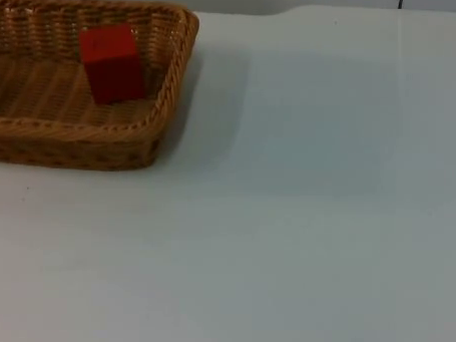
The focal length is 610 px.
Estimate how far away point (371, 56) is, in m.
0.656
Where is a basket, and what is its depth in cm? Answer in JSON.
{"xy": [68, 142], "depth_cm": 49.1}
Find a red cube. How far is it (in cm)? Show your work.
Location: (112, 64)
Edge pixels: (105, 25), (119, 101)
Apparent span = sqrt((119 - 105)**2 + (101 - 25)**2) = 77 px
True span ~ 7.0 cm
Distance = focal length * true span / apparent span = 610 * 7.0 / 77 = 55.5 cm
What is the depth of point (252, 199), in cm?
52.3
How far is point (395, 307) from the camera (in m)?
0.453
